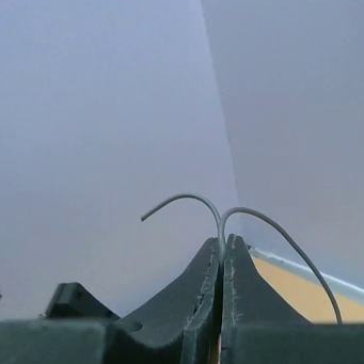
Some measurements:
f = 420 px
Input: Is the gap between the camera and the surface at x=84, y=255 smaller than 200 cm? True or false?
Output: True
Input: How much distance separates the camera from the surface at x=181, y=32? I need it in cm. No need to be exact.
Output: Around 79 cm
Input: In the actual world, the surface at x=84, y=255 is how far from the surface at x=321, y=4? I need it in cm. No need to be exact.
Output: Around 56 cm
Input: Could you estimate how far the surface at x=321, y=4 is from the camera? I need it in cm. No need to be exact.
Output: Around 59 cm
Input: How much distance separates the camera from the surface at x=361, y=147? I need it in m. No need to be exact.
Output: Around 0.63 m
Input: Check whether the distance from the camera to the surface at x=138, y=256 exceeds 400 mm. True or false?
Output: True
